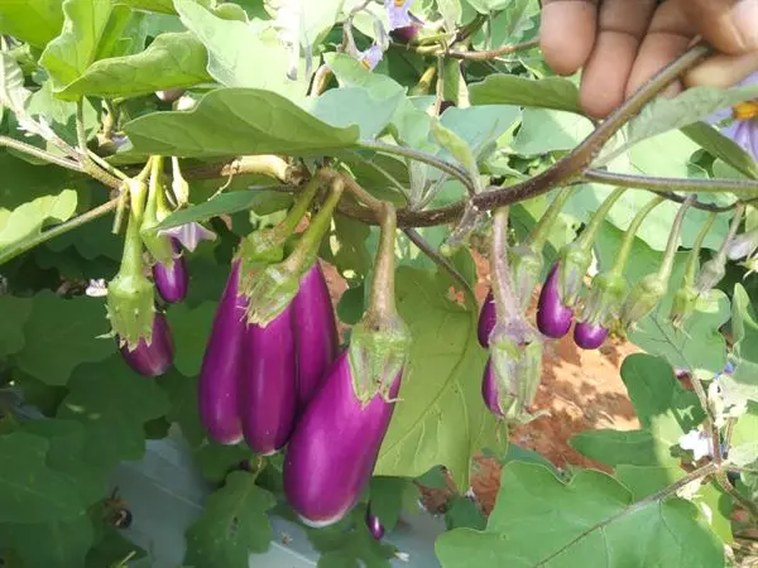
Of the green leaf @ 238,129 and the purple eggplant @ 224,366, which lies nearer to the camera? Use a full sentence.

Of the green leaf @ 238,129 and the purple eggplant @ 224,366, the lower depth value goes to the green leaf.

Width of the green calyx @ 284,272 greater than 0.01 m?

Yes

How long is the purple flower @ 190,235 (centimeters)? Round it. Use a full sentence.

Lengthwise, the purple flower @ 190,235 comes in at around 3 cm.

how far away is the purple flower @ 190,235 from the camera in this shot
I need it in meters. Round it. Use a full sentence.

The estimated depth of the purple flower @ 190,235 from the camera is 0.65 m.

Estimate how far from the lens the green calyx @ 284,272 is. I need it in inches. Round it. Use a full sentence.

In camera coordinates, the green calyx @ 284,272 has a depth of 22 in.

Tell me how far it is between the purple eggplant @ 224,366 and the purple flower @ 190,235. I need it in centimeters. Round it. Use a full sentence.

The direct distance between the purple eggplant @ 224,366 and the purple flower @ 190,235 works out to 8 cm.

